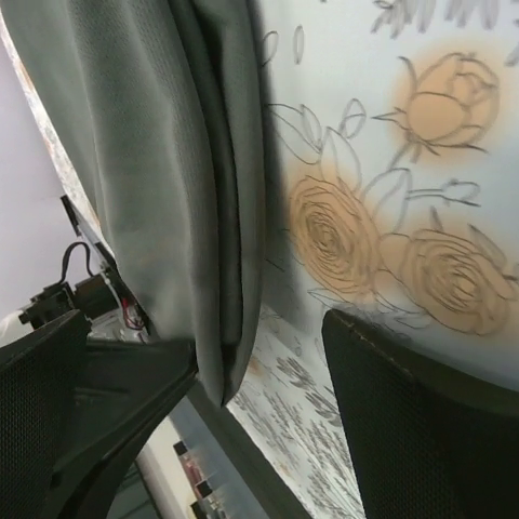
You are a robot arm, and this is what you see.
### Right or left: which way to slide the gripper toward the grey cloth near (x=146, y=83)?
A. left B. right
A. left

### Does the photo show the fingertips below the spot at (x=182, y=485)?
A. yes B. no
B. no

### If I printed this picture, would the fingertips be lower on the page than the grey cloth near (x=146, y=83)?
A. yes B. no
A. yes

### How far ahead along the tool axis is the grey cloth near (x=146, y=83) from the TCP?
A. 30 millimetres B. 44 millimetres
B. 44 millimetres

